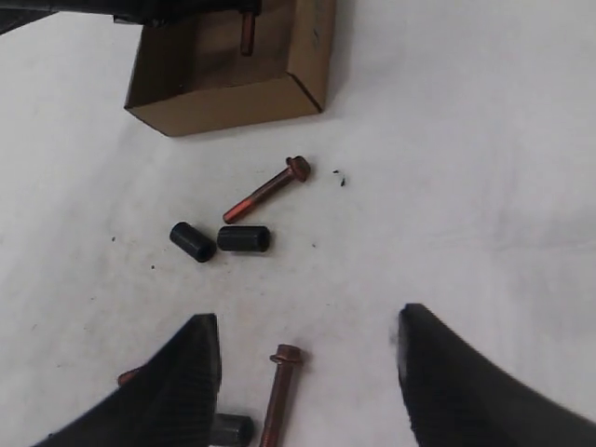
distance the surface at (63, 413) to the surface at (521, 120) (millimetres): 369
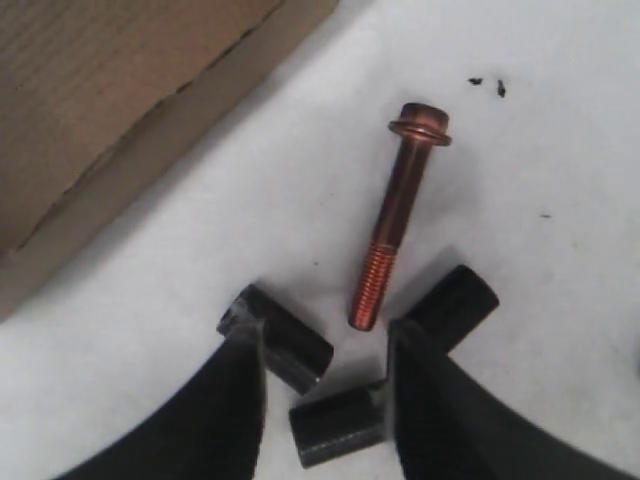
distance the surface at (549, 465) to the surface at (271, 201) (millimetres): 110
